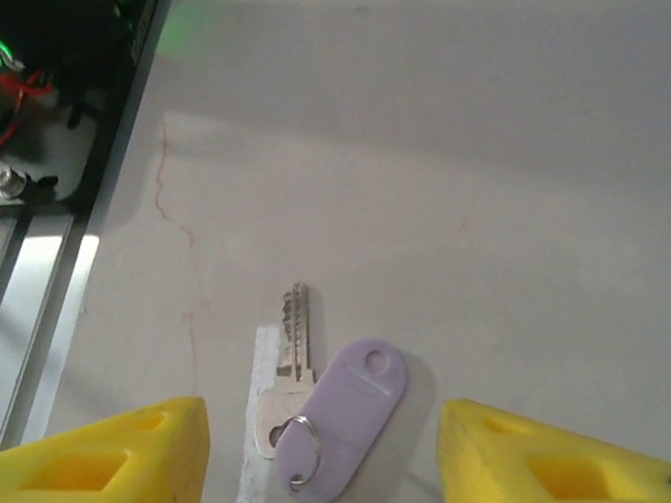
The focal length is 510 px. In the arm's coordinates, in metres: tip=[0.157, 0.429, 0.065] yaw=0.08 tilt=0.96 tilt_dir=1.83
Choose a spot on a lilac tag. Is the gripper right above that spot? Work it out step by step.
Lilac tag: at (338, 415)
Going straight down, the gripper lands at: (365, 447)
Offset right in the picture ≈ -0.008 m
Offset up in the picture ≈ 0.009 m
Picture right, in the arm's axes = (cos(yaw), sin(yaw)) = (cos(0.08), sin(0.08)) = (0.997, 0.080)
Picture up, in the arm's axes = (-sin(yaw), cos(yaw)) = (-0.080, 0.997)
Move = offset right * picture right + offset up * picture up = -0.008 * (0.997, 0.080) + 0.009 * (-0.080, 0.997) = (-0.009, 0.008) m
Target = tip + move = (0.157, 0.429) + (-0.009, 0.008) = (0.148, 0.437) m
Distance to move = sqrt((-0.009)^2 + 0.008^2) = 0.012 m
Lined up (within 0.02 m)? 0.012 < 0.02, so yes
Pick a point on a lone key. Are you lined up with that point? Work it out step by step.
Lone key: at (281, 414)
Going straight down, the gripper lands at: (365, 447)
Offset right in the picture ≈ -0.025 m
Offset up in the picture ≈ 0.010 m
Picture right, in the arm's axes = (cos(yaw), sin(yaw)) = (cos(0.08), sin(0.08)) = (0.997, 0.080)
Picture up, in the arm's axes = (-sin(yaw), cos(yaw)) = (-0.080, 0.997)
Move = offset right * picture right + offset up * picture up = -0.025 * (0.997, 0.080) + 0.010 * (-0.080, 0.997) = (-0.026, 0.008) m
Target = tip + move = (0.157, 0.429) + (-0.026, 0.008) = (0.131, 0.437) m
Distance to move = sqrt((-0.026)^2 + 0.008^2) = 0.027 m
Lined up (within 0.02 m)? 0.027 >= 0.02, so no
